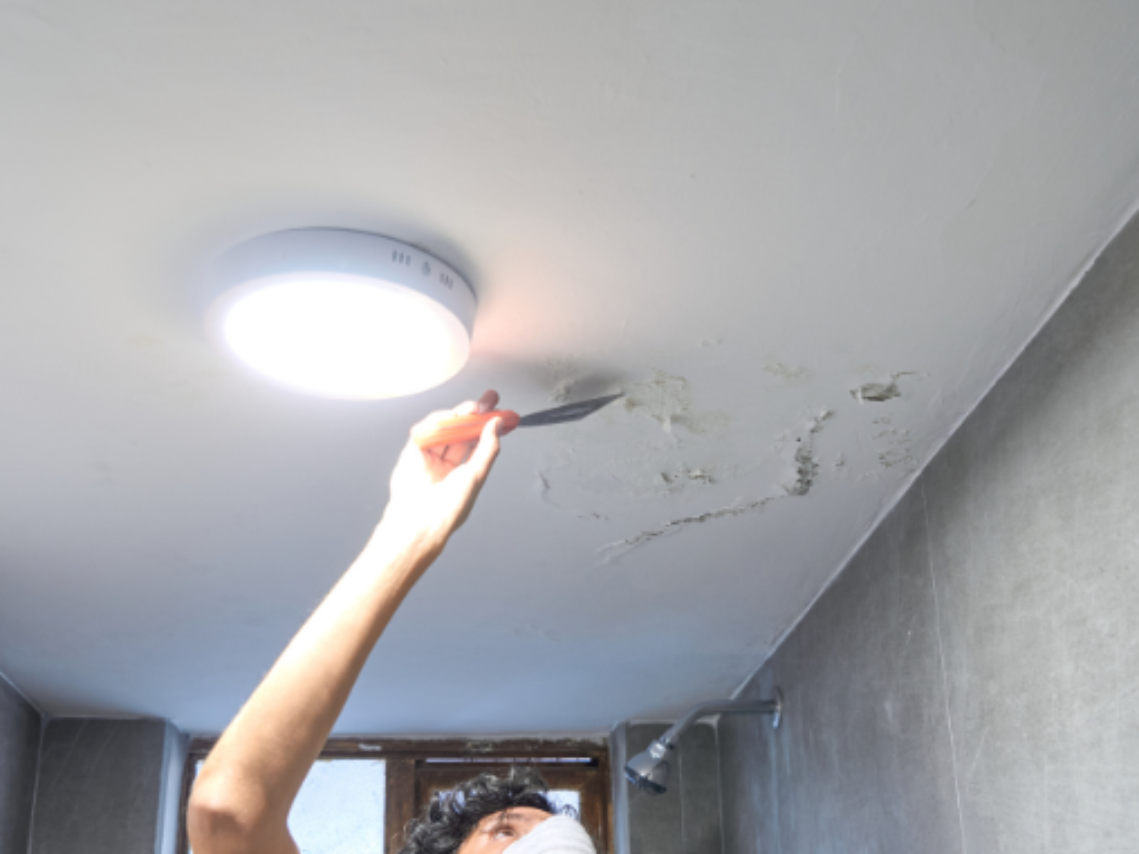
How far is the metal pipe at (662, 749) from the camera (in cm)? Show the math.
Edge pixels: (627, 779), (779, 691)
Physical span ≈ 34.1 cm
Span in the image = sqrt((779 - 627)^2 + (779 - 691)^2) = 176 px
Focal length ≈ 1210 px
Distance = focal length * physical span / span in the image = 1210 * 34.1 / 176 = 234.4 cm
